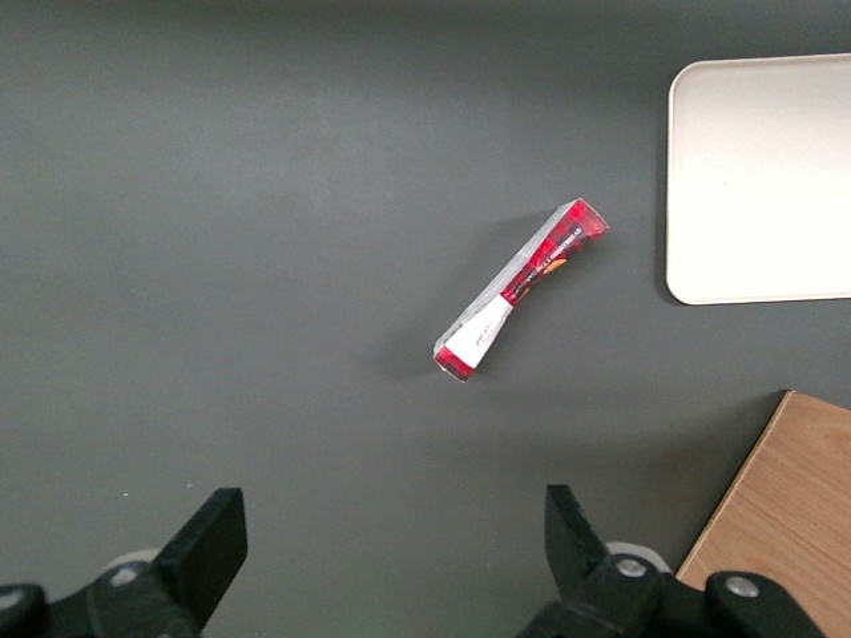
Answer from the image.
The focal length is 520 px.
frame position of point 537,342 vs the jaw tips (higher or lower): higher
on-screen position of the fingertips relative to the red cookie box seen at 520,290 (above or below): below
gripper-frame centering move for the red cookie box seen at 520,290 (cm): 10.1 to the right, 3.1 up
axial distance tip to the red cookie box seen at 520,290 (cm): 33.9
